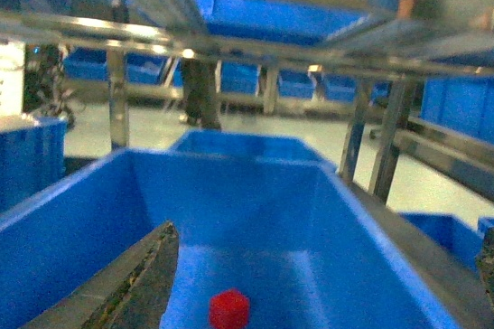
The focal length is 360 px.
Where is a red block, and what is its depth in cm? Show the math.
Location: (229, 305)
Edge pixels: (210, 320), (248, 304)
Size in the image = √((248 - 210)² + (320 - 304)²) = 41 px
Real size ≈ 5.1 cm
Distance from the camera = focal length × real size / size in the image = 360 × 5.1 / 41 = 44.8 cm
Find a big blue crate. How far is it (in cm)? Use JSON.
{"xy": [31, 145], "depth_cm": 78.6}
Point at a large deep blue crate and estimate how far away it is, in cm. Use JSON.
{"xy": [211, 142], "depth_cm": 100.3}
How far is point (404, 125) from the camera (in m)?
1.016
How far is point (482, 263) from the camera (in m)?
0.099
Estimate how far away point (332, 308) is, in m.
0.467
